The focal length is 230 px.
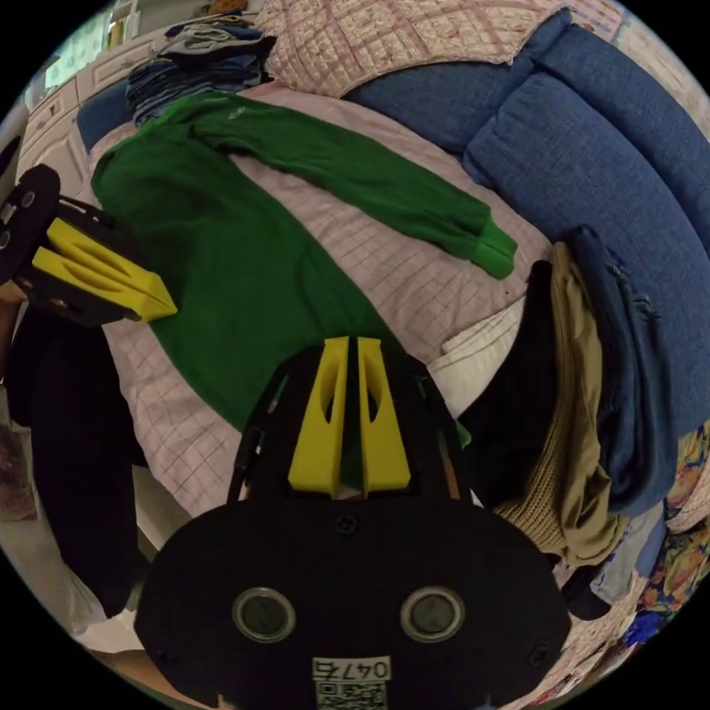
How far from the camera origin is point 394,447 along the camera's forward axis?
0.230 feet

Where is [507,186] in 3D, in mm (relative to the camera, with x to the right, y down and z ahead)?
(337, -370, 365)

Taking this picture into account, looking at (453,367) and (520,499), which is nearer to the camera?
(520,499)

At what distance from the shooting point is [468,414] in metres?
0.217

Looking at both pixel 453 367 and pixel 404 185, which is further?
pixel 404 185

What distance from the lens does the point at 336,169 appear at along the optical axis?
300 mm

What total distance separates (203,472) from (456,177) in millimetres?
672

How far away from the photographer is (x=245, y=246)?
24.3cm

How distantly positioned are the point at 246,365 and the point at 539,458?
0.917ft

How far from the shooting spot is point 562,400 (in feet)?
0.558

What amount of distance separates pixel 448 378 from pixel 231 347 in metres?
0.217

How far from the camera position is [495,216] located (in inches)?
14.87

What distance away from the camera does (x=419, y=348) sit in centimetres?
25.1

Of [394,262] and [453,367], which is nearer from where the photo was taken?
[453,367]

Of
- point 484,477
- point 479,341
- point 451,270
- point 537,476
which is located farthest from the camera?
point 451,270

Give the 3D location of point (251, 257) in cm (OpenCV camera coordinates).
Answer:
(-12.0, -10.9, 23.9)

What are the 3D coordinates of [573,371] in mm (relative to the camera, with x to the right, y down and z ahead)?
(217, 20, 172)

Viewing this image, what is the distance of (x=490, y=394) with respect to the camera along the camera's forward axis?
219mm

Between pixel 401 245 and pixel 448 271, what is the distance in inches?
2.98

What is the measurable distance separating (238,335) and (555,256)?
1.683 feet

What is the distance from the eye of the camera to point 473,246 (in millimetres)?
291

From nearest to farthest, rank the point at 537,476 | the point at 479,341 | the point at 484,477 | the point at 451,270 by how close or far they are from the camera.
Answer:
the point at 537,476
the point at 484,477
the point at 479,341
the point at 451,270

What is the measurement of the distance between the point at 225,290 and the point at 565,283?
1.497 ft
